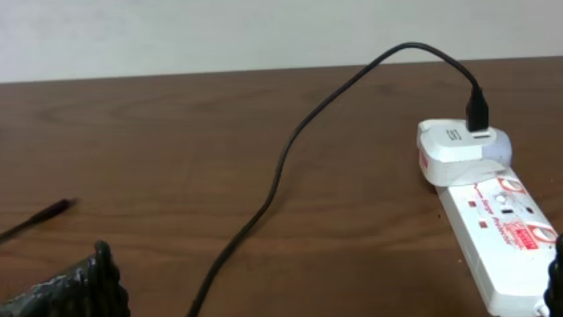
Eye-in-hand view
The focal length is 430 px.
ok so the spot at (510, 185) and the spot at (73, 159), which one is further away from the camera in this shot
The spot at (73, 159).
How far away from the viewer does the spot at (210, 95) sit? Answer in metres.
Roughly 0.569 m from the viewpoint.
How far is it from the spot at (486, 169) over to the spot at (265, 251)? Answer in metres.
Approximately 0.182 m.
